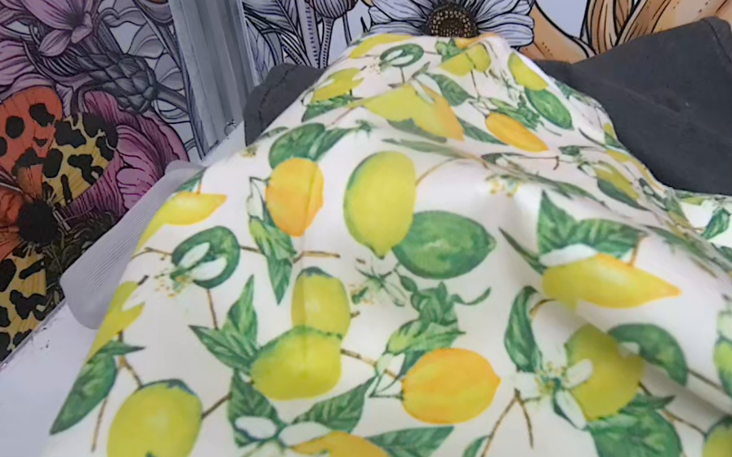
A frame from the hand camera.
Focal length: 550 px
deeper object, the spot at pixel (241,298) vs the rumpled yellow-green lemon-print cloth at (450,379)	the spot at pixel (241,298)
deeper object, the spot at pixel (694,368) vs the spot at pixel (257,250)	the spot at pixel (257,250)
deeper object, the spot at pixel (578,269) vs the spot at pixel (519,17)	the spot at pixel (519,17)
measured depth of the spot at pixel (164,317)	147 mm
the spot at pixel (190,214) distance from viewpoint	169 mm
